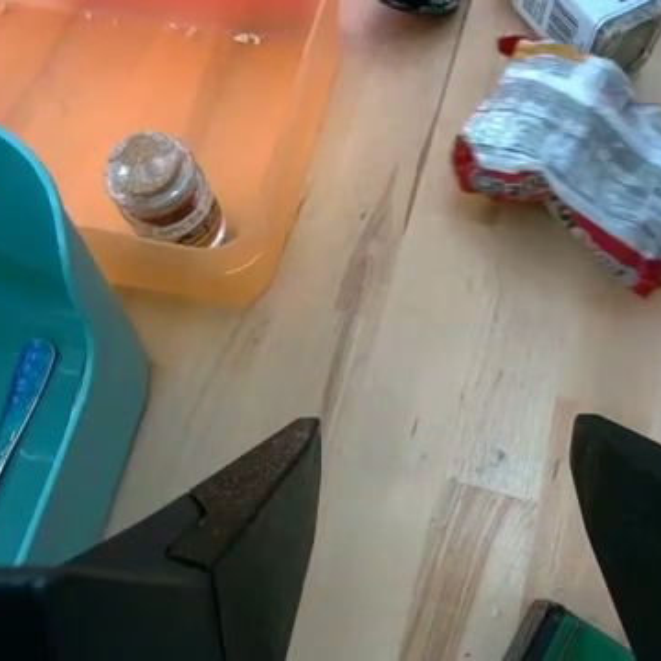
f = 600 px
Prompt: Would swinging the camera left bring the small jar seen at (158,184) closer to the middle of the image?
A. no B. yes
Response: B

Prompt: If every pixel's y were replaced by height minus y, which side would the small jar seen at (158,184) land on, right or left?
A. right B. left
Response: B

